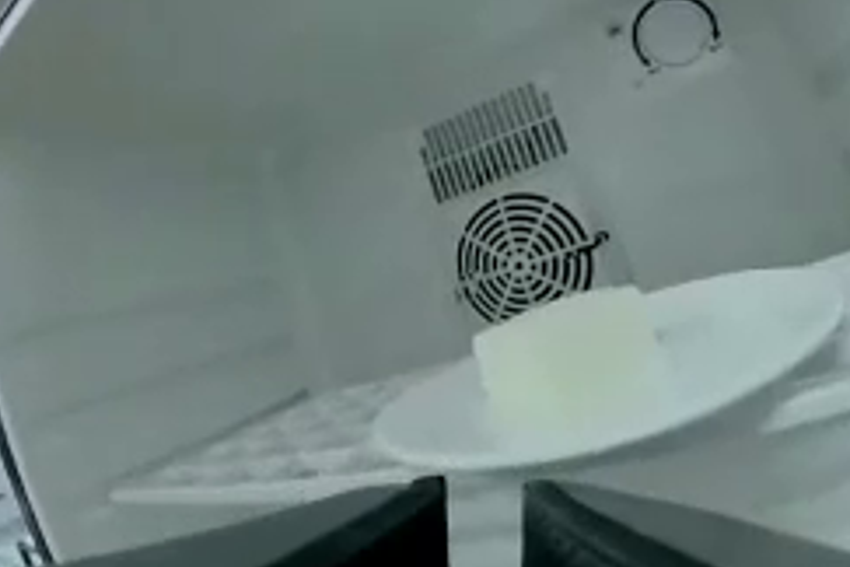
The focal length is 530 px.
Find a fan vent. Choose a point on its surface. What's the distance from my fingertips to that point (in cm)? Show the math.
Where the fingertips would meet: pixel (445, 464), depth ≈ 10.7 cm
Fan vent: pixel (529, 257), depth ≈ 32.5 cm
Forward = object depth - fingertip depth = 32.5 - 10.7 = 21.8 cm
Right of the fingertips ≈ 3.9 cm
Down from the fingertips ≈ -2.7 cm
Straight-line distance = √(forward² + right² + down²) = √(21.8² + 3.9² + (-2.7)²) = 22.3 cm
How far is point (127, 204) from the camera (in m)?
0.284
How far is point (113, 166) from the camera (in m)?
0.282
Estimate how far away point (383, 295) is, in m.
0.370
